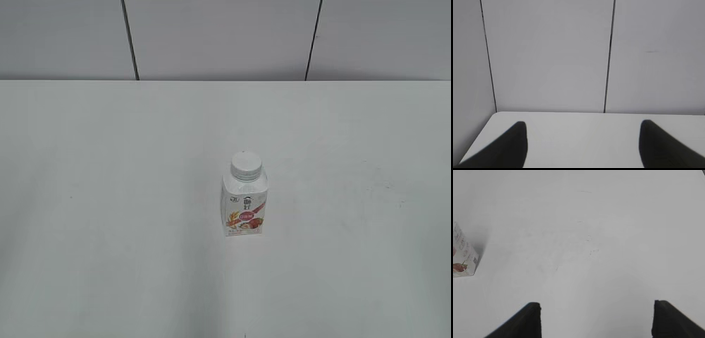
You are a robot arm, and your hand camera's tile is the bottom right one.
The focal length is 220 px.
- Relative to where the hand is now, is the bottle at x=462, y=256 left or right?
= left
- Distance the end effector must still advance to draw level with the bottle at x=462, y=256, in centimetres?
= 26.4
